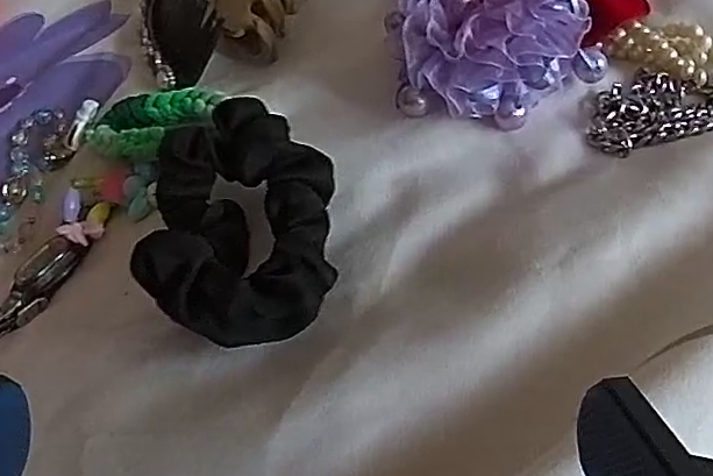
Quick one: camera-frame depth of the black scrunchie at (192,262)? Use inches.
Depth: 7.3 in.

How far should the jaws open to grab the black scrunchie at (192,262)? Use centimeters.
5.0 cm wide.

